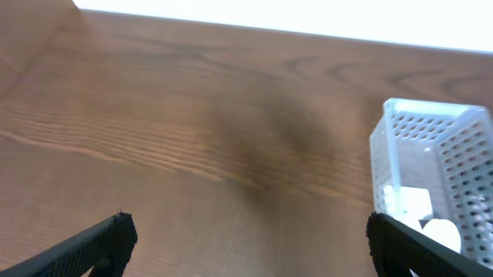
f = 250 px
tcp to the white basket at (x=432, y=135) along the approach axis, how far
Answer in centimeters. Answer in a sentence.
Ignoring sideways offset, the white basket at (x=432, y=135) is ahead of the fingertips along the gripper's axis by 28.1 centimeters.
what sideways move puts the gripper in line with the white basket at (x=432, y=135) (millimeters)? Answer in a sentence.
In the left-right direction, the white basket at (x=432, y=135) is displaced from the claw by 288 millimeters right.
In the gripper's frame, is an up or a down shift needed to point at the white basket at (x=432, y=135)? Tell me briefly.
Go down.
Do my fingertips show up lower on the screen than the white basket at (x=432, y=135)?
Yes.
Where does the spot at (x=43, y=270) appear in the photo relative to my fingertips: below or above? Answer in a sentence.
The spot at (x=43, y=270) appears below the fingertips in the photo.
